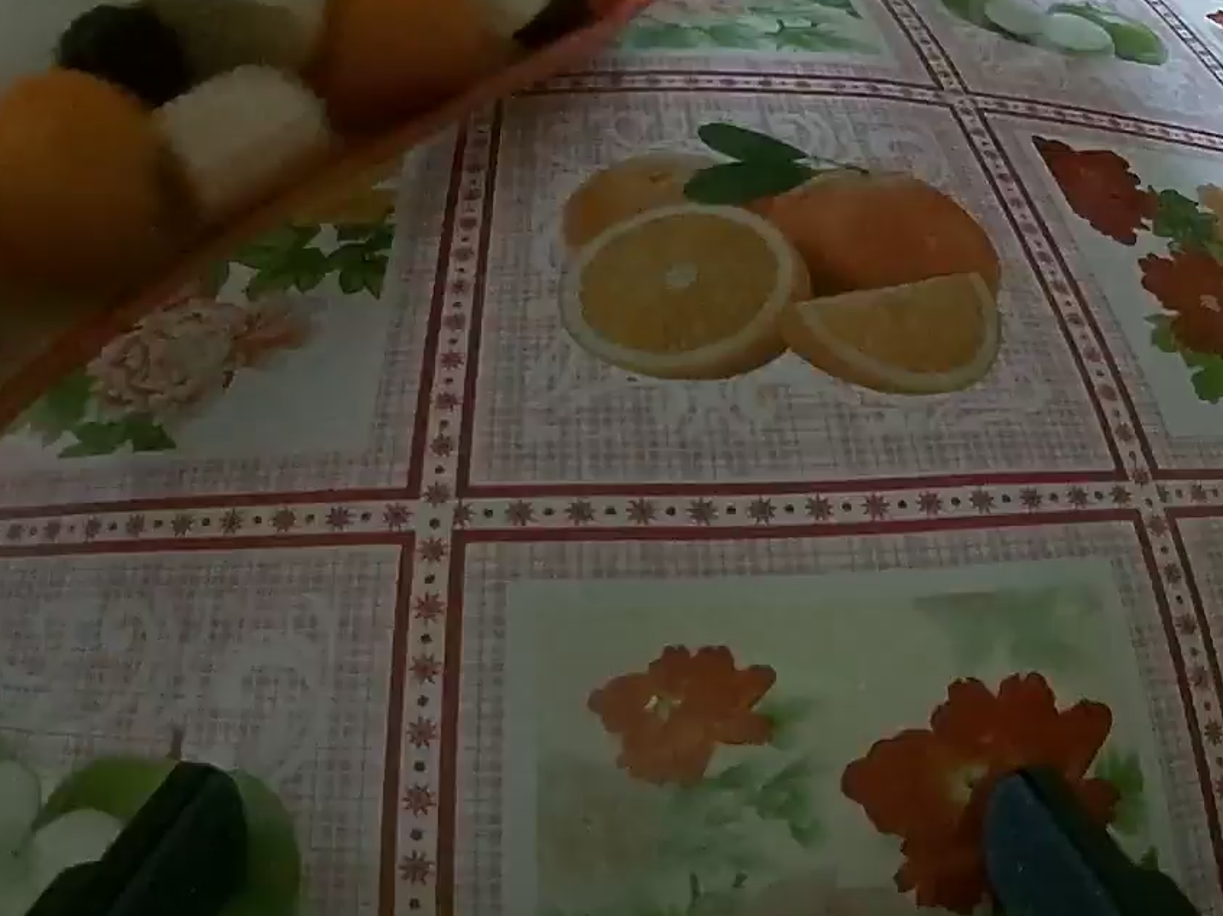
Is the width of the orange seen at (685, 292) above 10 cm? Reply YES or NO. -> NO
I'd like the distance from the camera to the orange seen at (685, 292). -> 16.0 cm
